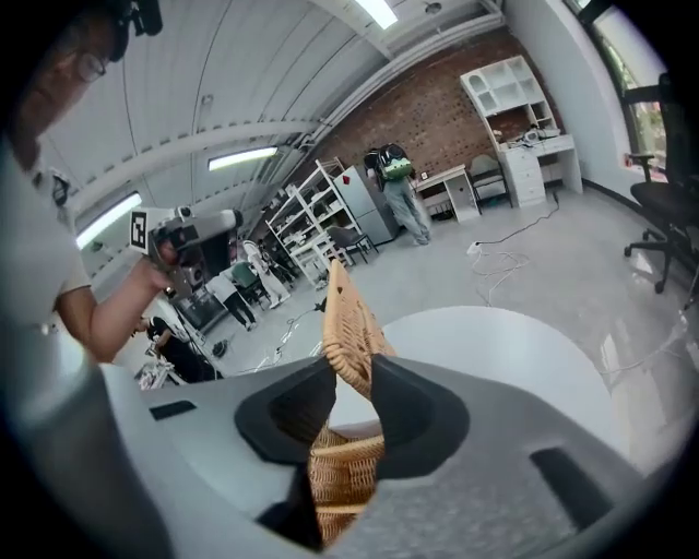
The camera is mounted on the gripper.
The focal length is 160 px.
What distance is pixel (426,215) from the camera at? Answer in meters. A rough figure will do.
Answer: 2.64
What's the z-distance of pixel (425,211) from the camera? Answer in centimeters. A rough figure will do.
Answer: 262
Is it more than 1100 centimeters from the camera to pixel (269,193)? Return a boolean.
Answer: False
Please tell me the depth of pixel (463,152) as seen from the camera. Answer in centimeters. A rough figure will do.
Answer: 190
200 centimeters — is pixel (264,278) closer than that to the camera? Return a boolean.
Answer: False
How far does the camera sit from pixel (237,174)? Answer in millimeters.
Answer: 2851
